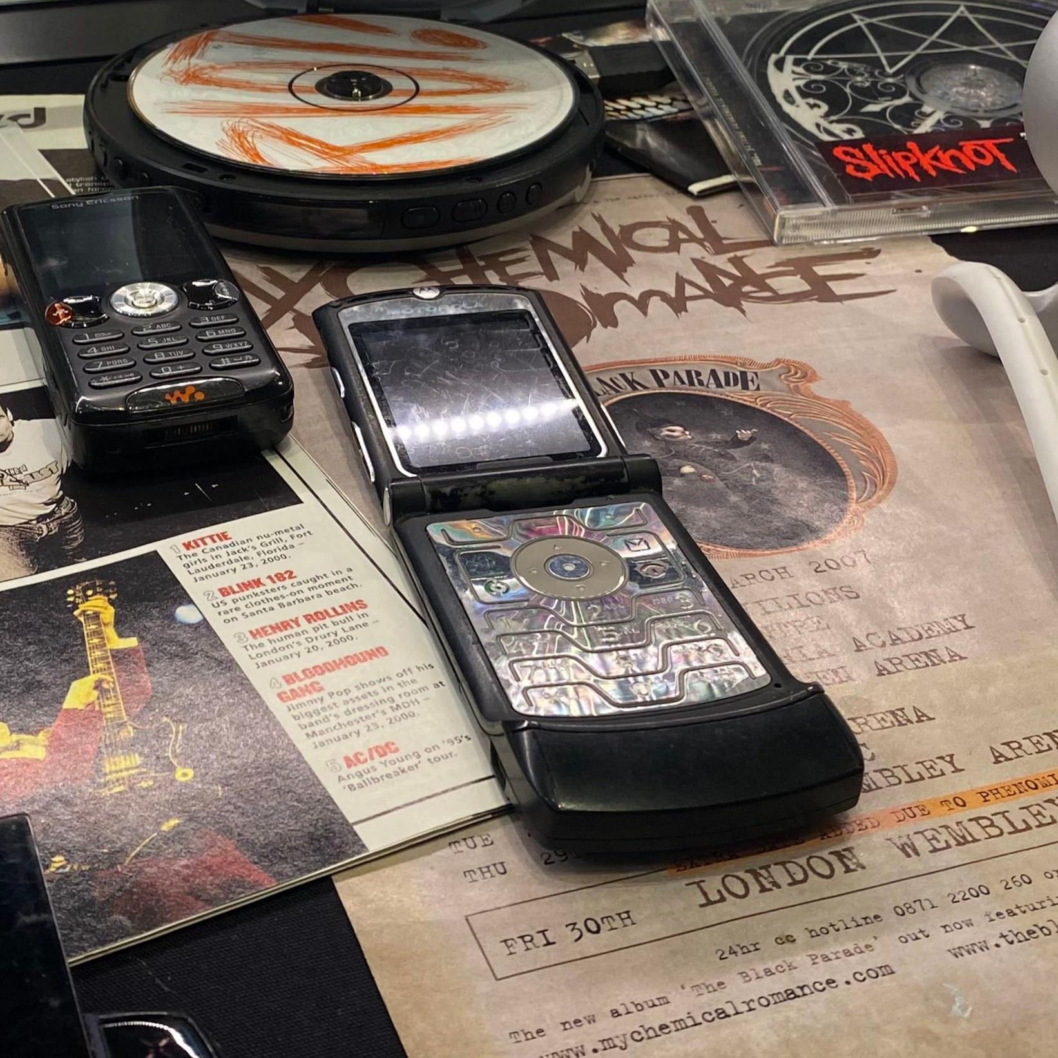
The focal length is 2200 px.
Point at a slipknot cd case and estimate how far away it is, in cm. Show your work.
Pixel: (871, 95)
Endpoints: (673, 71), (1020, 110)
Size in the image = sqrt((1020 - 673)**2 + (110 - 71)**2) = 349 px
Actual size ~ 8.6 cm
Distance = focal length * actual size / size in the image = 2200 * 8.6 / 349 = 54.2 cm
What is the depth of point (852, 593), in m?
0.40
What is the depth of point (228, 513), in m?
0.41
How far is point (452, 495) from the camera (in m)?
0.40
